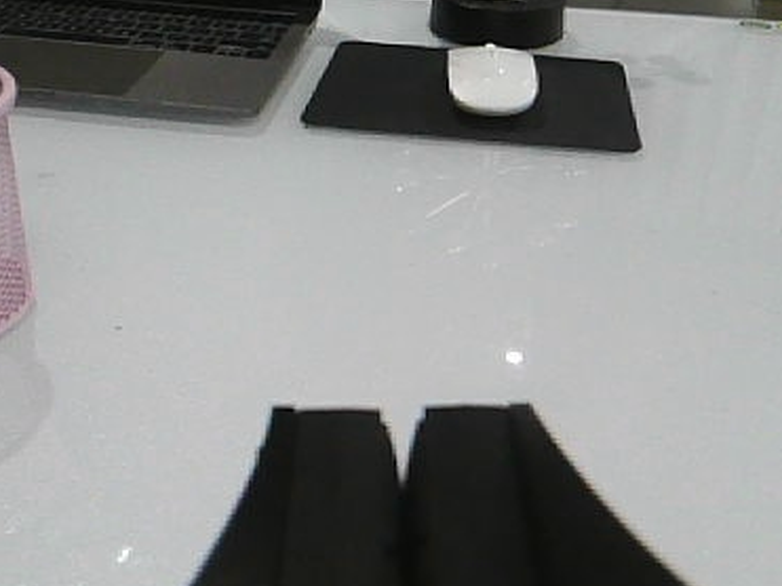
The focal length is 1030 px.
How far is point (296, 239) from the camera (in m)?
0.51
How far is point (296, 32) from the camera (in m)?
0.76
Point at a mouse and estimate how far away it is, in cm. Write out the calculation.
Position in the image: (492, 76)
Edges: (447, 81), (538, 81)
Apparent size = 538 - 447 = 91 px
True size ≈ 5.8 cm
Depth = focal length · true size / apparent size = 1030 · 5.8 / 91 = 65.6 cm
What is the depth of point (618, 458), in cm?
38.0
